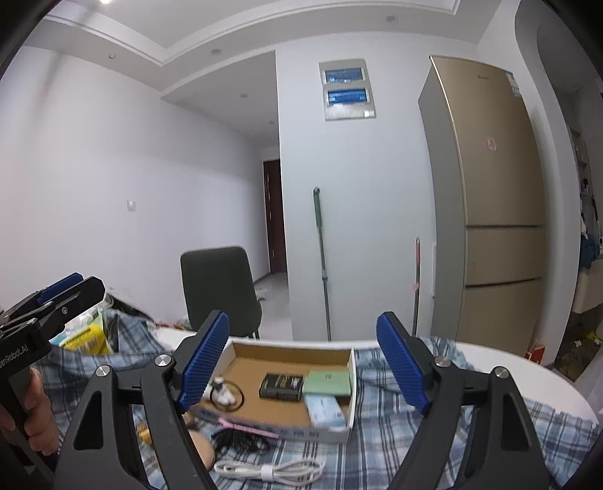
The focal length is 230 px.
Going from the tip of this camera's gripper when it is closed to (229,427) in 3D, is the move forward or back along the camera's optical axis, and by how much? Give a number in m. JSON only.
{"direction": "forward", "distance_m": 0.093}

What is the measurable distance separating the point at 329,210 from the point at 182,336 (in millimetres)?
1102

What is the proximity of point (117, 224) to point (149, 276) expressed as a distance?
56.6 centimetres

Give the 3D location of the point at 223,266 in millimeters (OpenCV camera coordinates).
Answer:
(-377, 72, 1095)

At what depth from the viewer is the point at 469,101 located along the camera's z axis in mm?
645

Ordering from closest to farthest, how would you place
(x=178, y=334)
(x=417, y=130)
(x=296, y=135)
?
(x=178, y=334) → (x=417, y=130) → (x=296, y=135)

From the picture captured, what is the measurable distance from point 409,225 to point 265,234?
3.344 metres

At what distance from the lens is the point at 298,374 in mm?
375

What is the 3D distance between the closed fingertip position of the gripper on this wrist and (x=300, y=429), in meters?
0.196

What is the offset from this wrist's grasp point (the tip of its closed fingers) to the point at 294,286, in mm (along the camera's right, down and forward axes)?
(-36, 189, 1386)

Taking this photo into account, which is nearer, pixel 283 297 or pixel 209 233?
pixel 209 233

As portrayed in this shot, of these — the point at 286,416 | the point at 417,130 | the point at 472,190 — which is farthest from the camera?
the point at 417,130

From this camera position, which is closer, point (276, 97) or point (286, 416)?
point (286, 416)

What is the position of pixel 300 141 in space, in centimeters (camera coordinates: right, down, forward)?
(0.5, -70.9, 137.9)

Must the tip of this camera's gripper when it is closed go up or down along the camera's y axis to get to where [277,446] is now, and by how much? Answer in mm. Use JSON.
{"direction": "down", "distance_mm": 212}

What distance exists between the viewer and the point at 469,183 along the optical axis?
726mm

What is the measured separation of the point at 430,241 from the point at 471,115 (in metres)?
0.793

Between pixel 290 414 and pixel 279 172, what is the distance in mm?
4223

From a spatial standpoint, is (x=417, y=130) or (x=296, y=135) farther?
(x=296, y=135)

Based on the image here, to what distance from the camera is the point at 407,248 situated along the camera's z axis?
51.04 inches

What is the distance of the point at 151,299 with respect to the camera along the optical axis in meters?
1.739

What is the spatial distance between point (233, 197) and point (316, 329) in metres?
2.451

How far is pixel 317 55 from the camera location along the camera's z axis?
123.5 centimetres

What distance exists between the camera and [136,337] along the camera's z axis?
1.119 feet

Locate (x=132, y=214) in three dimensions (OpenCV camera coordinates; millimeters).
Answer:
(-1401, -311, 1551)

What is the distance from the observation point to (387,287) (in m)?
1.359

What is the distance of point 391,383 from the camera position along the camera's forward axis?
0.307 m
